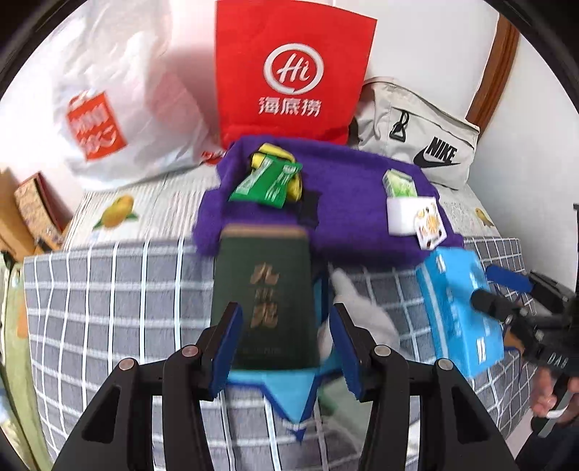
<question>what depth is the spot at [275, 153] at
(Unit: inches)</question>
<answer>approx. 12.1 inches</answer>
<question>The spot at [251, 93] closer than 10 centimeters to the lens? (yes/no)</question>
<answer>no</answer>
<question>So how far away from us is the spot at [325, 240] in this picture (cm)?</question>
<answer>approx. 22.2 centimeters</answer>
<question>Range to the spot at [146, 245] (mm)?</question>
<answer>approx. 215 millimeters</answer>
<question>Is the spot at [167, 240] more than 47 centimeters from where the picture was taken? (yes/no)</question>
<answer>no</answer>
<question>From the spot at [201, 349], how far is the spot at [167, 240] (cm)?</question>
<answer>approx. 18.6 centimeters</answer>
